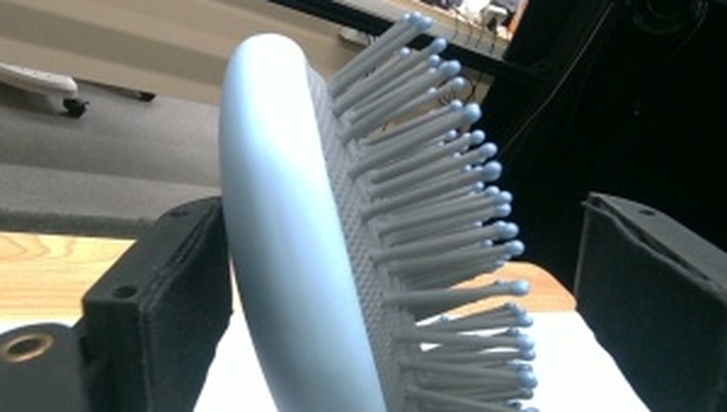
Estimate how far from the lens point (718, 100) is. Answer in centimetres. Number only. 120.1
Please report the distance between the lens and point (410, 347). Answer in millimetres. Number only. 72
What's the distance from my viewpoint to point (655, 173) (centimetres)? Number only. 132.4
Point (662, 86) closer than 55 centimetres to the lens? No.
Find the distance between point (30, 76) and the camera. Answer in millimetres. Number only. 1521
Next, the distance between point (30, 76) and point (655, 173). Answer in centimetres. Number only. 176.1
